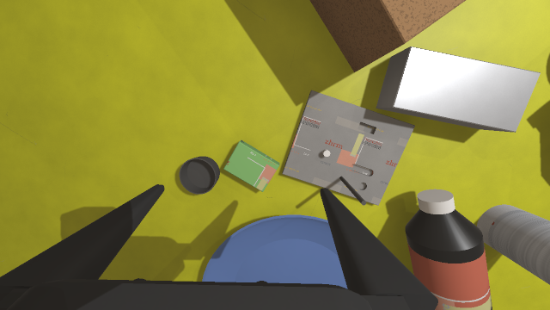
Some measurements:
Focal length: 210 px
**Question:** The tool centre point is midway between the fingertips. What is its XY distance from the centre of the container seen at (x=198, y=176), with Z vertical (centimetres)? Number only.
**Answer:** 7.3

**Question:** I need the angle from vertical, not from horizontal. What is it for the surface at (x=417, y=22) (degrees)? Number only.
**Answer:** 90

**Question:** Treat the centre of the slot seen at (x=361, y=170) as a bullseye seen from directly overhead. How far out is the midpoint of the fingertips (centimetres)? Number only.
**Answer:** 11.6

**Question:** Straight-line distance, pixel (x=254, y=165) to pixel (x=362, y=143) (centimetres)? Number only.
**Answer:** 12.2

